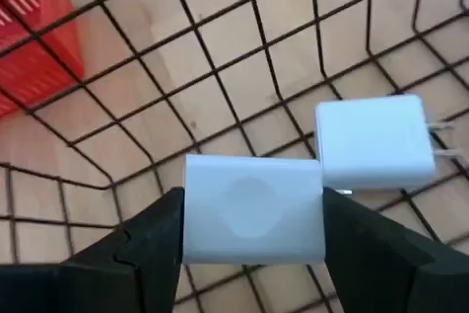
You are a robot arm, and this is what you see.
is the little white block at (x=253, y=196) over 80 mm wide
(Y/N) N
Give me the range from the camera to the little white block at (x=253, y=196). 95 mm
